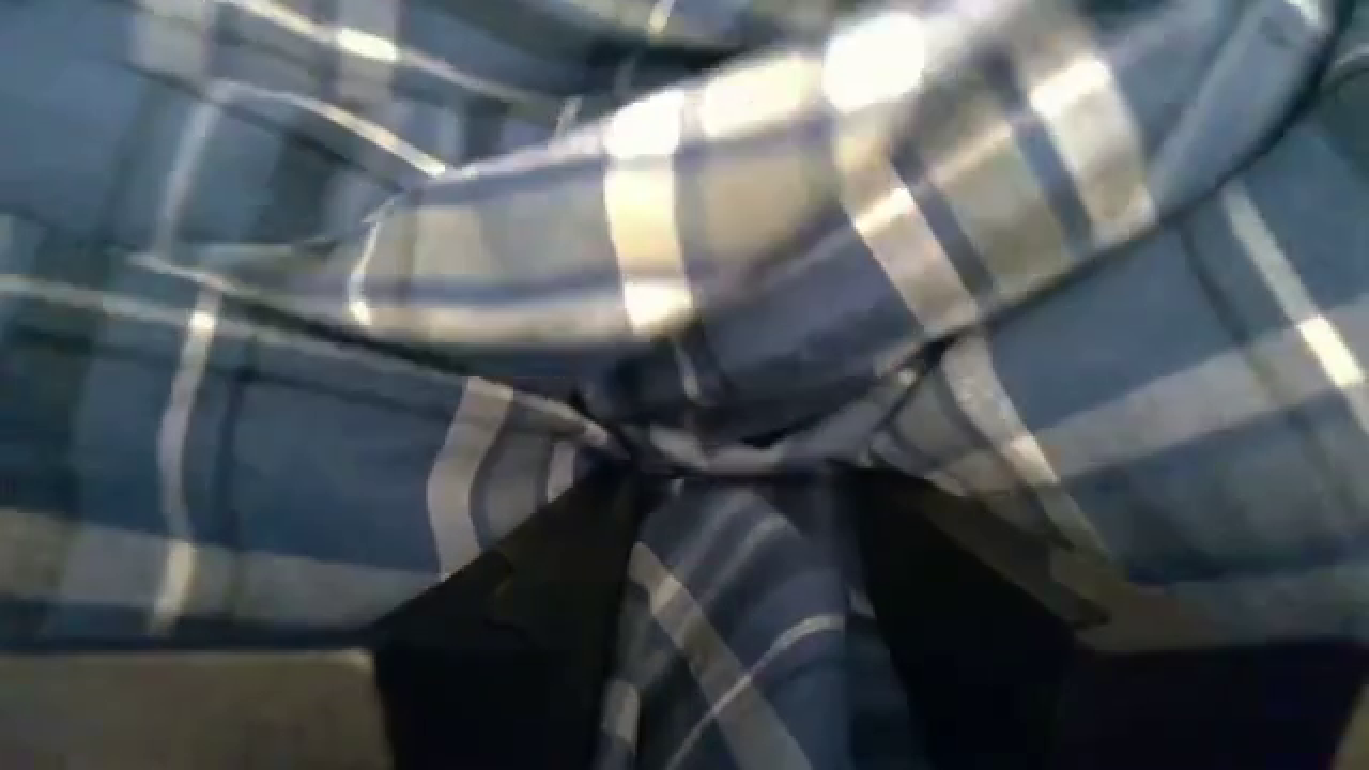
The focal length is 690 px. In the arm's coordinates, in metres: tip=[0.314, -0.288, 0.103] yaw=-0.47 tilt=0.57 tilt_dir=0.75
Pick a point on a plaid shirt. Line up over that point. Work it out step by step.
Plaid shirt: pixel (728, 503)
Going straight down, the gripper lands at: (749, 502)
Offset right in the image ≈ -0.007 m
Offset up in the image ≈ 0.000 m
Image right, in the arm's axes = (cos(yaw), sin(yaw)) = (cos(-0.47), sin(-0.47)) = (0.892, -0.453)
Image up, in the arm's axes = (-sin(yaw), cos(yaw)) = (0.453, 0.892)
Move = offset right · image right + offset up · image up = -0.007 · (0.892, -0.453) + 0.000 · (0.453, 0.892) = (-0.006, 0.003) m
Target = tip + move = (0.314, -0.288) + (-0.006, 0.003) = (0.308, -0.285) m
Length of the move = √((-0.006)² + 0.003²) = 0.007 m
Lined up before moving (within 0.02 m)? 0.007 < 0.02, so yes
